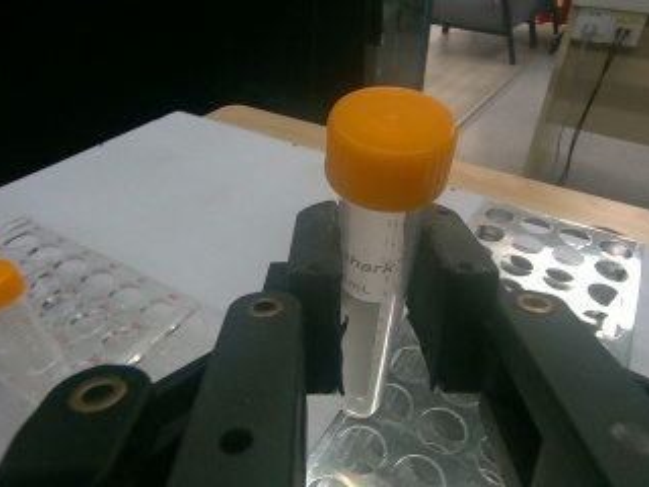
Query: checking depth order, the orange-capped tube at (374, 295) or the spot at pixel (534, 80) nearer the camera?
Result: Should be the orange-capped tube at (374, 295).
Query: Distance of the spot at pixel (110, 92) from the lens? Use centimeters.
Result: About 97.9 centimeters from the camera.
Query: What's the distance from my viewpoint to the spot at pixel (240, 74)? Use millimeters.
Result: Maybe 1284 millimeters.
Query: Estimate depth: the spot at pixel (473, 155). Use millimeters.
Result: About 2035 millimeters from the camera.
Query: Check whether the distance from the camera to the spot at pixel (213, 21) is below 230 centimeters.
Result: yes
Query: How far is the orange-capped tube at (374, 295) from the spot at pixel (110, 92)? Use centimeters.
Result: Close to 107.0 centimeters.
